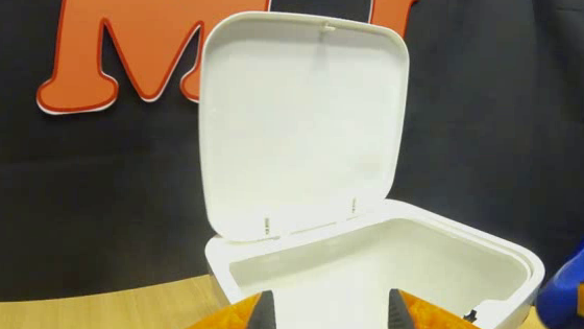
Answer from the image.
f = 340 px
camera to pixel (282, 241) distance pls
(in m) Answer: 0.283 m
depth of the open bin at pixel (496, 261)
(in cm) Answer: 21.9 cm
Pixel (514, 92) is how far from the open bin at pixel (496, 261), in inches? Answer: 25.6 in
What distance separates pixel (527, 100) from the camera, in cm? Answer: 66.0 cm
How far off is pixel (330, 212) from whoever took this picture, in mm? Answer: 310 mm
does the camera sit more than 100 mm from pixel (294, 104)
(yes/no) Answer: yes
